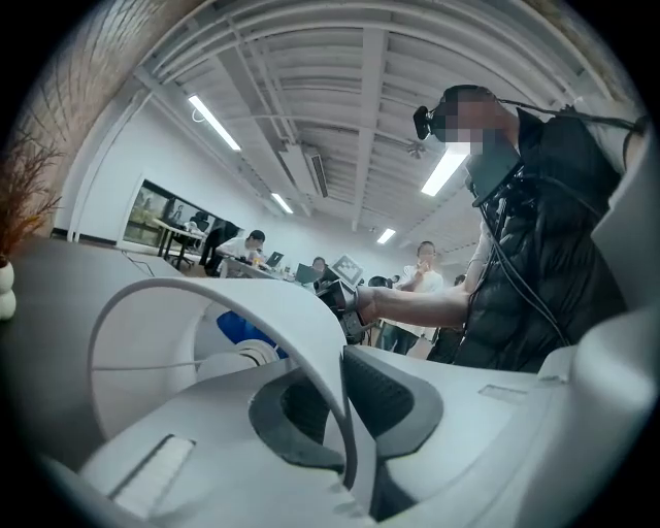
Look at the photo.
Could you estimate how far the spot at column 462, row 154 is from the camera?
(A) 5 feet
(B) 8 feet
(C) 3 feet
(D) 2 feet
(C)

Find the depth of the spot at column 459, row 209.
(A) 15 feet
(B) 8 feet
(B)

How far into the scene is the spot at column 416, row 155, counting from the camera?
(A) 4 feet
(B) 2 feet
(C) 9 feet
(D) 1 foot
(A)

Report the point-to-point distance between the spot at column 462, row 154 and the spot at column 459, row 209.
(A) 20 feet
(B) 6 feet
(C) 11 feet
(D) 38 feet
(B)

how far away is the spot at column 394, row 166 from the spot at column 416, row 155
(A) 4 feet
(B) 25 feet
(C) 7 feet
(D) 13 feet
(A)

